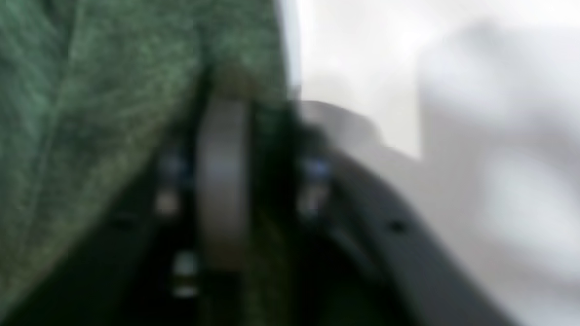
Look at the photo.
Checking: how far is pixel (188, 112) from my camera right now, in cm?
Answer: 10.1 cm
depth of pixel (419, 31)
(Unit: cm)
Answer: 11.0 cm
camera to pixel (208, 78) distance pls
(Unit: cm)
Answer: 10.0 cm
